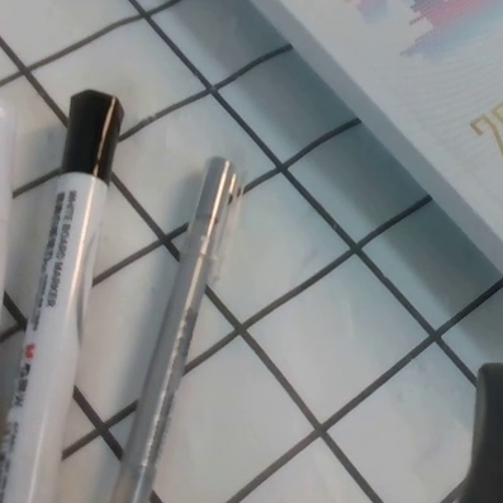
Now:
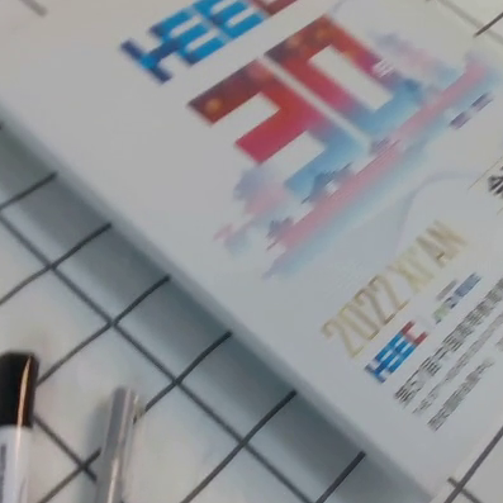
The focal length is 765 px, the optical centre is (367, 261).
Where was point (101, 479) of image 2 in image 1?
[186, 255]
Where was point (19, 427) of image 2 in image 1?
[94, 176]
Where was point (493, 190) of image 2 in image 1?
out of view
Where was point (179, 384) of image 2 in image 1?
[284, 171]
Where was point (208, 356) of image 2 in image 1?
[322, 145]
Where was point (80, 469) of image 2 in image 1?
[160, 243]
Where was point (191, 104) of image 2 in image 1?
out of view
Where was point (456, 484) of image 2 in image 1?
out of view
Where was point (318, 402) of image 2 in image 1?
[459, 207]
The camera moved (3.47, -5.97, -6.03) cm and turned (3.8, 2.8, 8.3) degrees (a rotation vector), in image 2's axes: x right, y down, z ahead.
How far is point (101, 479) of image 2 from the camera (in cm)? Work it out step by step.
Match in image 1: (186, 255)
Lens distortion: small
Corrected for the turn = (186, 255) rotated by (-3.8, -2.8, -8.3) degrees = (150, 335)
Parallax in y = 335 - 479 = -144 px
Pixels from centre = 335 - 261 = 74 px
Depth = (focal length · move down - pixels from centre · move ahead) / parallax = (765 · (-5.97) - 74 · (-6.03)) / (-144) = (-4567.05 - (-446.22)) / (-144) = -4120.83 / (-144) = 28.6 cm
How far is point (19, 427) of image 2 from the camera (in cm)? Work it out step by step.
Match in image 1: (94, 176)
Lens distortion: small
Corrected for the turn = (94, 176) rotated by (-3.8, -2.8, -8.3) degrees = (46, 269)
Parallax in y = 269 - 427 = -158 px
Pixels from centre = 269 - 261 = 8 px
Depth = (focal length · move down - pixels from centre · move ahead) / parallax = (765 · (-5.97) - 8 · (-6.03)) / (-158) = (-4567.05 - (-48.24)) / (-158) = -4518.81 / (-158) = 28.6 cm
